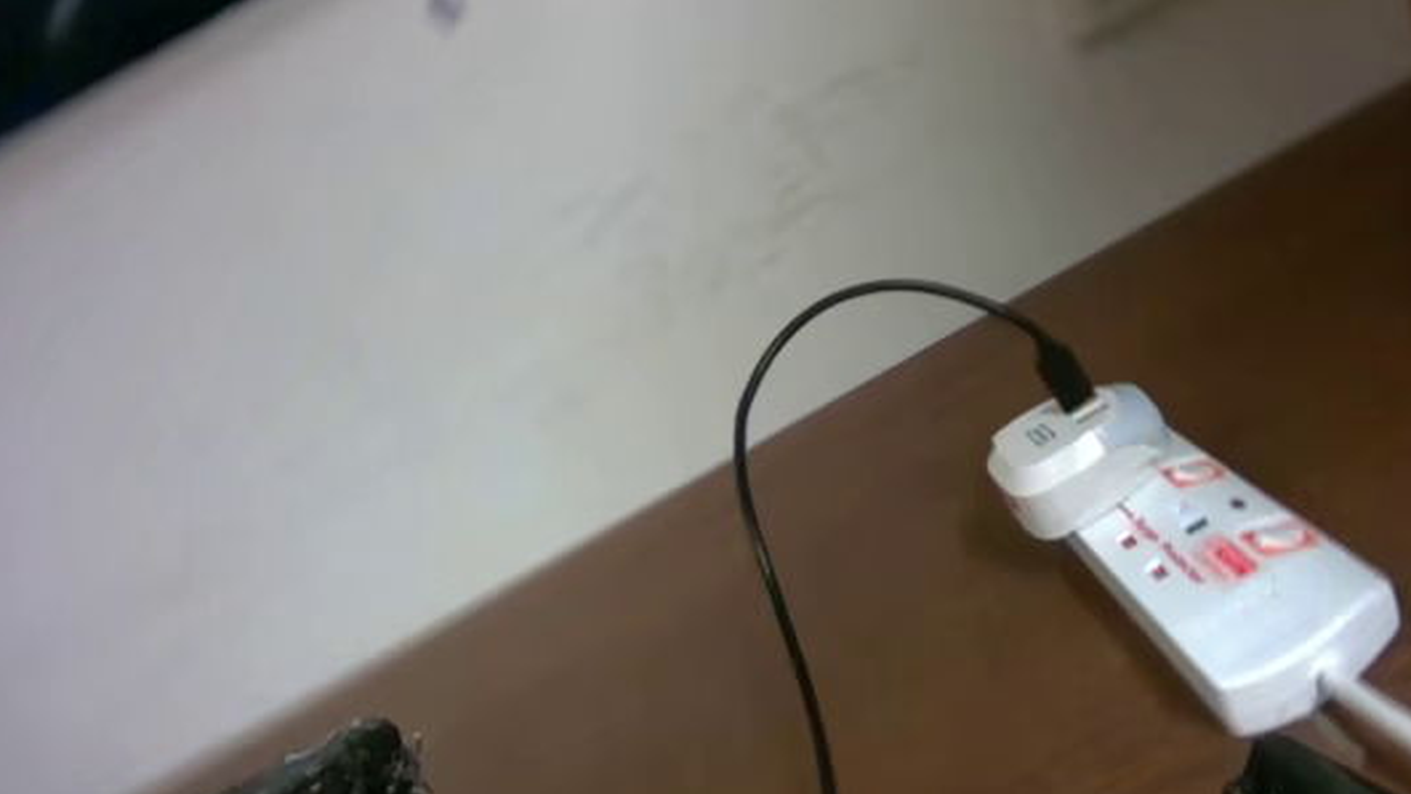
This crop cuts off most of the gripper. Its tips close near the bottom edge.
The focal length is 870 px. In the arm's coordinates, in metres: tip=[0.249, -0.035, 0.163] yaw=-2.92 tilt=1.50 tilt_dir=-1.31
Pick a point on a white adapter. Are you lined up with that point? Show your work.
White adapter: pixel (1063, 456)
Spot straight below the gripper: below the image
Error right in the image ≈ 0.038 m
Error up in the image ≈ 0.234 m
Image right, in the arm's axes = (cos(yaw), sin(yaw)) = (cos(-2.92), sin(-2.92)) = (-0.976, -0.220)
Image up, in the arm's axes = (-sin(yaw), cos(yaw)) = (0.220, -0.976)
Move = error right × image right + error up × image up = 0.038 × (-0.976, -0.220) + 0.234 × (0.220, -0.976) = (0.014, -0.237) m
Goal = tip + move = (0.249, -0.035) + (0.014, -0.237) = (0.263, -0.272) m
Distance to move = √(0.014² + (-0.237)²) = 0.237 m
Lined up (within 0.02 m)? 0.237 ≥ 0.02, so no
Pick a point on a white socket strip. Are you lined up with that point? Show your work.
White socket strip: pixel (1225, 568)
Spot straight below the gripper: below the image
Error right in the image ≈ 0.073 m
Error up in the image ≈ 0.173 m
Image right, in the arm's axes = (cos(yaw), sin(yaw)) = (cos(-2.92), sin(-2.92)) = (-0.976, -0.220)
Image up, in the arm's axes = (-sin(yaw), cos(yaw)) = (0.220, -0.976)
Move = error right × image right + error up × image up = 0.073 × (-0.976, -0.220) + 0.173 × (0.220, -0.976) = (-0.033, -0.185) m
Goal = tip + move = (0.249, -0.035) + (-0.033, -0.185) = (0.216, -0.220) m
Distance to move = √((-0.033)² + (-0.185)²) = 0.188 m
Lined up (within 0.02 m)? 0.188 ≥ 0.02, so no
